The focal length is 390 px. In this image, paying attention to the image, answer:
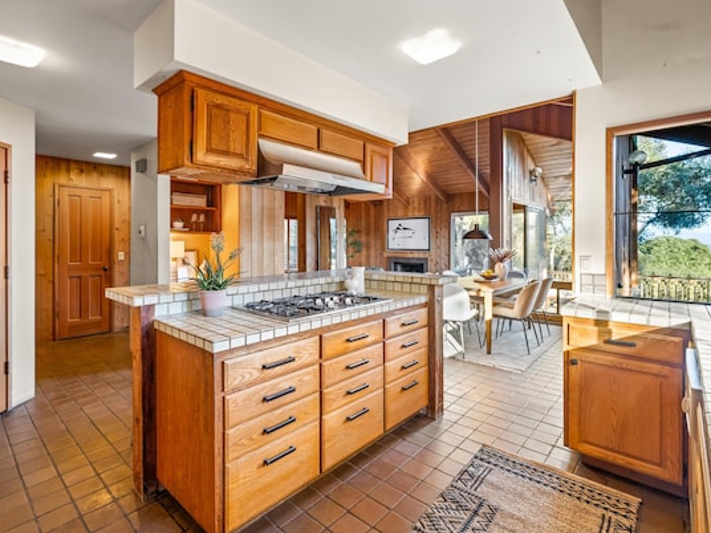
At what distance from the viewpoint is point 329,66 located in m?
2.53

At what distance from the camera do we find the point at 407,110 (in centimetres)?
340

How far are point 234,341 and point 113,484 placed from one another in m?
1.24

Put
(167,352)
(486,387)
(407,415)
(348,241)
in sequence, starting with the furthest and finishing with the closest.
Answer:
1. (348,241)
2. (486,387)
3. (407,415)
4. (167,352)

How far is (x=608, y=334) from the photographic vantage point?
219cm

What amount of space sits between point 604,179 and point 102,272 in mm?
5790

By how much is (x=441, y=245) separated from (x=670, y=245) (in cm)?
627

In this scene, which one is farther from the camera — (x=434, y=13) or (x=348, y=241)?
(x=348, y=241)

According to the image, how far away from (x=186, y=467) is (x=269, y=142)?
1.81m

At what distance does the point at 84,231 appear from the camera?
4918 mm

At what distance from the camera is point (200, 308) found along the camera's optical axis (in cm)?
208

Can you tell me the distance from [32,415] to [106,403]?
489 millimetres

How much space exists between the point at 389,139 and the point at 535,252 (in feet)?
18.1

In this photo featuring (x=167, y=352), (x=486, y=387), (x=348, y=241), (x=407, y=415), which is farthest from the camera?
(x=348, y=241)

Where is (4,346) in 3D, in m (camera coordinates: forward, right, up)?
(2.79, -2.71, -0.62)

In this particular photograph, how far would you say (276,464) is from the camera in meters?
1.75

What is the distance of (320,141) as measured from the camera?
270cm

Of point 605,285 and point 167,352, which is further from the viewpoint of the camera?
point 605,285

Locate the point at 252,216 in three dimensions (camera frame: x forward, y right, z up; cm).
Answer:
(480, -132, 63)

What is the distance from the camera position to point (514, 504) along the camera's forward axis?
193 centimetres

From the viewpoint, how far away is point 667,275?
2.81 meters

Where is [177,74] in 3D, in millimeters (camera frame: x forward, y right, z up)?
(1899, -914, 978)

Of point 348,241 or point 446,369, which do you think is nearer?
point 446,369
